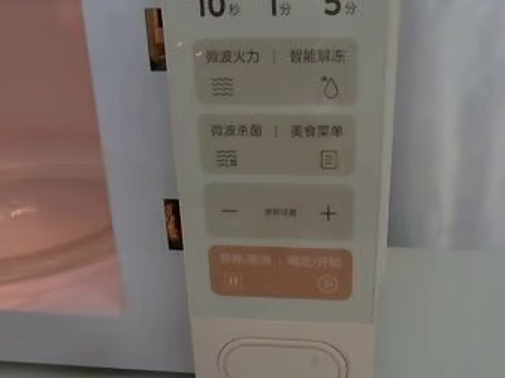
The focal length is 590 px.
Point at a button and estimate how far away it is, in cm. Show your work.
Pixel: (284, 366)
Endpoints: (220, 363), (346, 369)
Size in the image = sqrt((346 - 220)^2 + (369 - 363)^2) = 126 px
Real size: about 5.6 cm
Depth = focal length * real size / size in the image = 590 * 5.6 / 126 = 26.2 cm
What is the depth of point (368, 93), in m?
0.208
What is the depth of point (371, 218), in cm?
22.7
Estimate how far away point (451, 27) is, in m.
0.481
